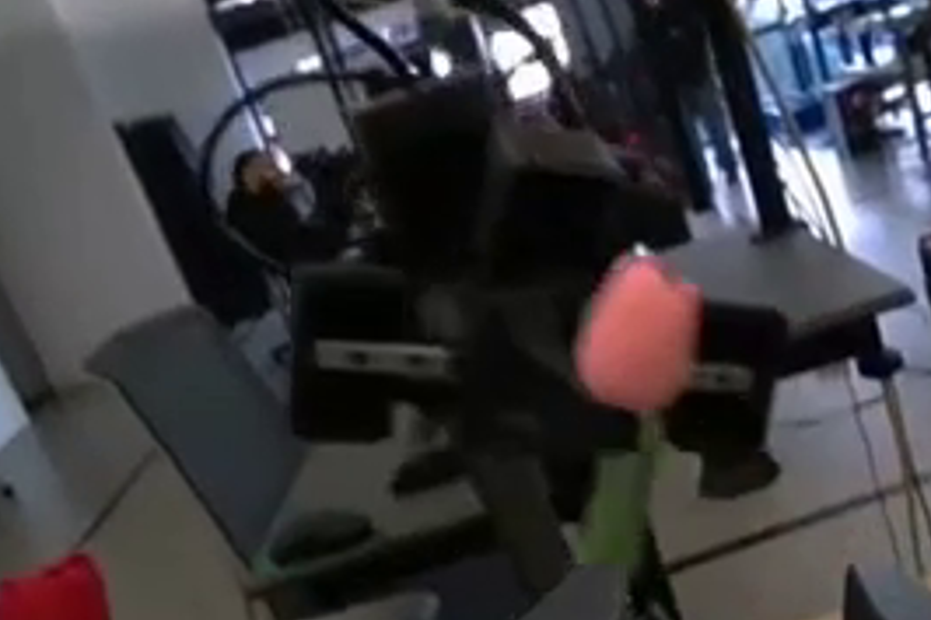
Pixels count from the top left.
[INFO] estimated width of the pink flower near (645, 310): 3.6 centimetres
